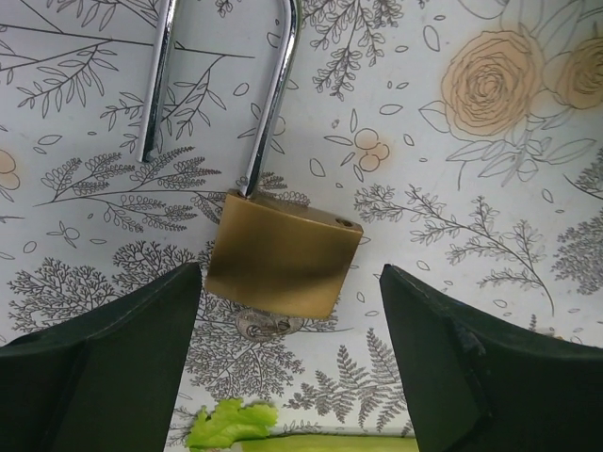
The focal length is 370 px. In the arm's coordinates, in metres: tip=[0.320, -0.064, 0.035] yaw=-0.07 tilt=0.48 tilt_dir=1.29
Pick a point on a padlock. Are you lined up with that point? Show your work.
Padlock: at (284, 253)
Going straight down, the gripper lands at: (290, 274)
Error right in the picture: about -0.003 m
Error up in the picture: about 0.009 m
Picture right, in the arm's axes = (cos(yaw), sin(yaw)) = (cos(-0.07), sin(-0.07)) = (0.998, -0.070)
Picture up, in the arm's axes = (-sin(yaw), cos(yaw)) = (0.070, 0.998)
Move = error right * picture right + error up * picture up = -0.003 * (0.998, -0.070) + 0.009 * (0.070, 0.998) = (-0.002, 0.009) m
Goal = tip + move = (0.320, -0.064) + (-0.002, 0.009) = (0.318, -0.055) m
Distance to move = sqrt((-0.002)^2 + 0.009^2) = 0.009 m
Lined up (within 0.02 m)? 0.009 < 0.02, so yes
